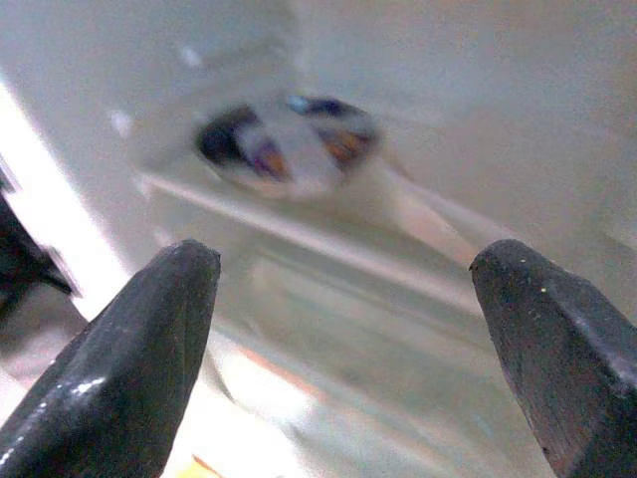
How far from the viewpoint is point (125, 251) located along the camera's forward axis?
0.37 metres

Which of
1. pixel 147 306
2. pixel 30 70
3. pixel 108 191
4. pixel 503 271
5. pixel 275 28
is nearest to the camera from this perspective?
pixel 147 306

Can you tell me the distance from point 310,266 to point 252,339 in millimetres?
128

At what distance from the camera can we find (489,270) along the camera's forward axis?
95 millimetres

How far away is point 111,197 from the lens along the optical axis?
33.9 centimetres

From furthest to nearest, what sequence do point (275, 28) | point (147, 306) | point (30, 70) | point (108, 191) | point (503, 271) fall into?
point (275, 28), point (108, 191), point (30, 70), point (503, 271), point (147, 306)

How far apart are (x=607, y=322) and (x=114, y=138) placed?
345mm

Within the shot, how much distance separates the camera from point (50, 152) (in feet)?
0.94

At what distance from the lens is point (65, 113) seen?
285mm

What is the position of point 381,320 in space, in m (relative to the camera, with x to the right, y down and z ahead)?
(0.079, 0.102, 0.477)

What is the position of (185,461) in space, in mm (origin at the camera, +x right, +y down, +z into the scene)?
(-177, 311, 548)

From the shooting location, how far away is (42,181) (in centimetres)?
28.8

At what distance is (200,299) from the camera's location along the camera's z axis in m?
0.09

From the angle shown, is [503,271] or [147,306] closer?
[147,306]

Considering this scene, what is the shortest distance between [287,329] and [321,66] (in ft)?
1.03

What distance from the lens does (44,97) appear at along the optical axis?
0.885 ft

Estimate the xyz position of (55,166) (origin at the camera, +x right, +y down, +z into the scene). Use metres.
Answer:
(-0.188, -0.048, 0.291)

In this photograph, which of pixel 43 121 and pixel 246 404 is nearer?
pixel 43 121

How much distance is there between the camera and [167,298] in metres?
0.07

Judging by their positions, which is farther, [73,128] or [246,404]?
[246,404]

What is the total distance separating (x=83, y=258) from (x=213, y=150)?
14.1 cm

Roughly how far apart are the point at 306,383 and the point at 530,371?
0.35 meters

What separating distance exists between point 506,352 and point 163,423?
0.233 ft
